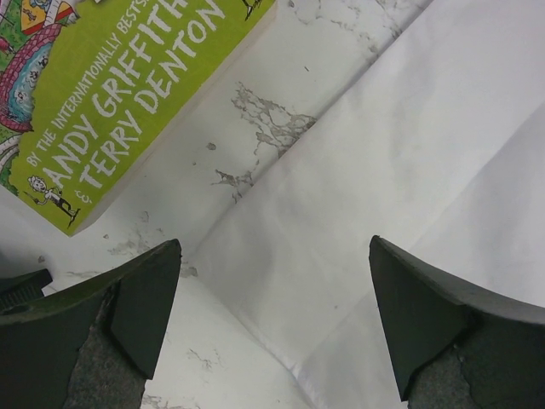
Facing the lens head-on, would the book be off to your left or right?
right
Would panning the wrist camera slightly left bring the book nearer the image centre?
yes
